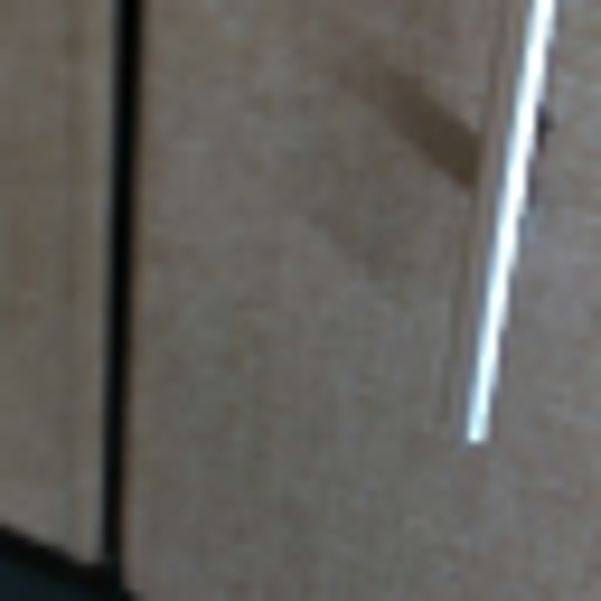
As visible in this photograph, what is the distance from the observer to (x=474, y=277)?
277mm

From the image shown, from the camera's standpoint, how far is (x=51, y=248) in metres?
0.331

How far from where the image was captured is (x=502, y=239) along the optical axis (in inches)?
10.79

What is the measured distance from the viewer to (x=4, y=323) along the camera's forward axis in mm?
344

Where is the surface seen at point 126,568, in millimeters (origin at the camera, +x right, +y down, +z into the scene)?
(-54, 63, 359)

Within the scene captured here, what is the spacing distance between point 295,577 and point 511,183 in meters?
0.117

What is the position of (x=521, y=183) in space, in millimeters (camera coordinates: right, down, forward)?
(50, -20, 272)

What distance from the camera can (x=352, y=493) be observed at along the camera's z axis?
1.067ft

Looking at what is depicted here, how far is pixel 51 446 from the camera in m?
0.352

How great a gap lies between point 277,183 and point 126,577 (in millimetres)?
115

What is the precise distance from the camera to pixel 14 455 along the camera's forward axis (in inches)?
14.09

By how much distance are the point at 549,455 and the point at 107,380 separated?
0.126m

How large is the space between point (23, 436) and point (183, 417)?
0.186 feet

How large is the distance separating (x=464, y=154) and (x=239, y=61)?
59mm

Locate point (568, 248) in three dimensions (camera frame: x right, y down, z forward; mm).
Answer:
(64, -9, 287)

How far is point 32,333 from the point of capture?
34.2cm

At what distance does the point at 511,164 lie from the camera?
26.9 cm

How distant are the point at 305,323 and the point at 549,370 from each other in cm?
6.4
